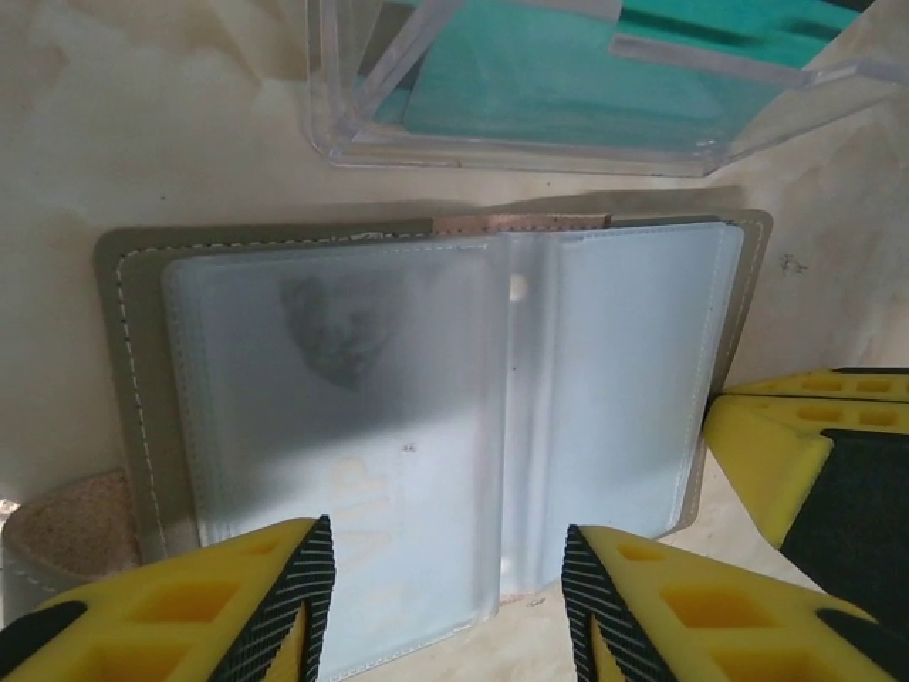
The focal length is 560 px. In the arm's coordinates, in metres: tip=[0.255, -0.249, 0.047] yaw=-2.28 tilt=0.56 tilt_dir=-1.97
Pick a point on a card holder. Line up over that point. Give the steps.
Card holder: pixel (459, 397)
Where the gripper would land: (389, 485)
Error right in the picture ≈ 0.016 m
Error up in the picture ≈ 0.016 m
Picture right, in the arm's axes = (cos(yaw), sin(yaw)) = (cos(-2.28), sin(-2.28)) = (-0.651, -0.759)
Picture up, in the arm's axes = (-sin(yaw), cos(yaw)) = (0.759, -0.651)
Move = error right · picture right + error up · picture up = 0.016 · (-0.651, -0.759) + 0.016 · (0.759, -0.651) = (0.002, -0.023) m
New position = tip + move = (0.255, -0.249) + (0.002, -0.023) = (0.257, -0.272) m
Length of the move = √(0.002² + (-0.023)²) = 0.023 m
Lined up to begin with (within 0.02 m)? 0.023 ≥ 0.02, so no
